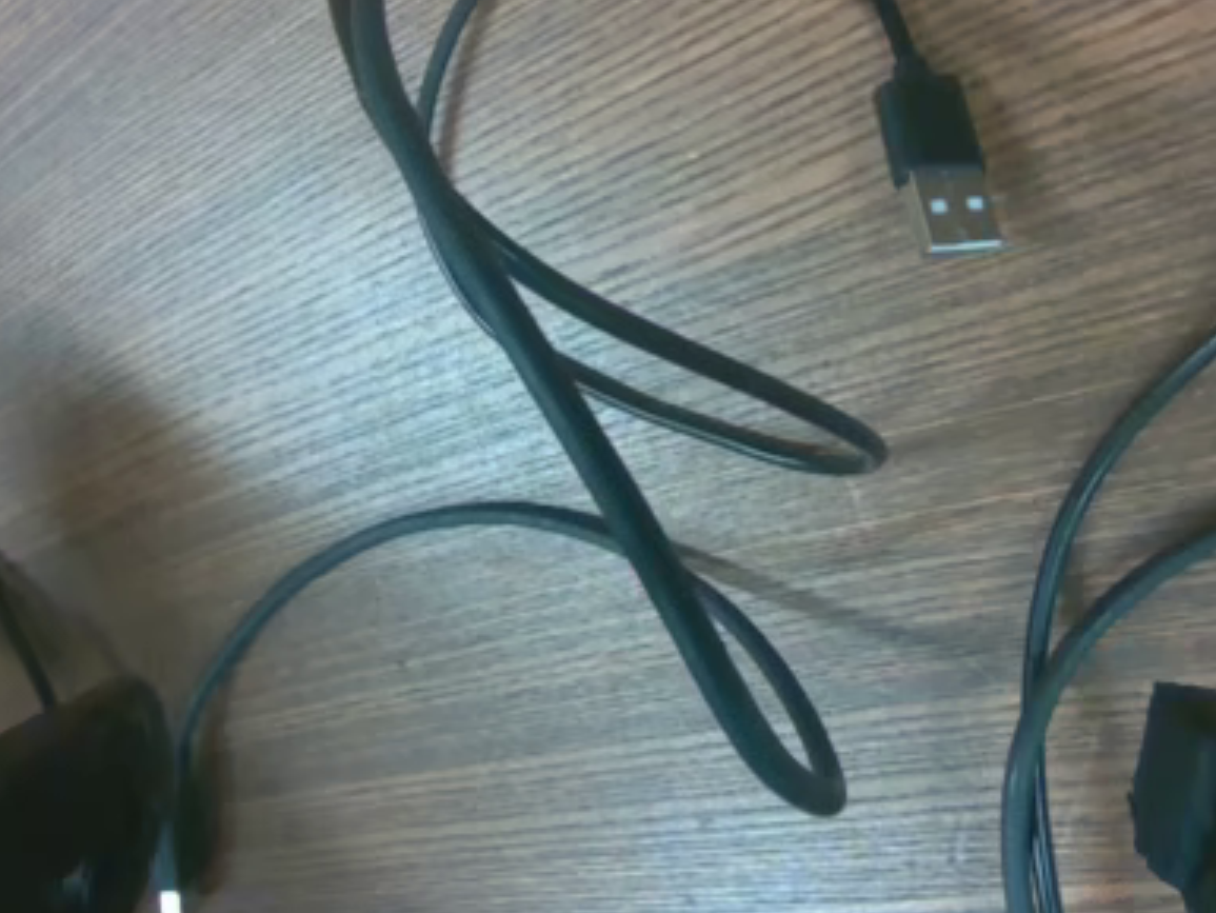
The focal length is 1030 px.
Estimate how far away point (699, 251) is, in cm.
18.5
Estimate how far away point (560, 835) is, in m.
0.213
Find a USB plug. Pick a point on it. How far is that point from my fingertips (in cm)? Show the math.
Where the fingertips would meet: pixel (666, 734), depth ~ 9.5 cm
USB plug: pixel (920, 102), depth ~ 15.8 cm
Forward = object depth - fingertip depth = 15.8 - 9.5 = 6.3 cm
Right of the fingertips ~ 3.9 cm
Down from the fingertips ~ -7.4 cm
Straight-line distance = sqrt(forward**2 + right**2 + down**2) = sqrt(6.3**2 + 3.9**2 + (-7.4)**2) = 10.5 cm
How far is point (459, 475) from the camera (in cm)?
21.4
